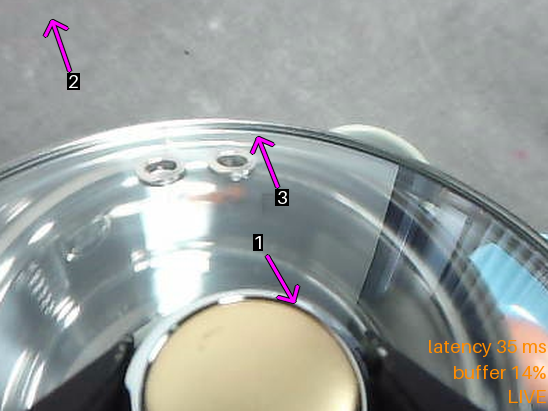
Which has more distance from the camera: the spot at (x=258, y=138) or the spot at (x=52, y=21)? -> the spot at (x=52, y=21)
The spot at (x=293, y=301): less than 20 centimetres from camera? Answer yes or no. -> yes
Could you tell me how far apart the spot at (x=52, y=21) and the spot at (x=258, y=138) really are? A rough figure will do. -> around 39 centimetres
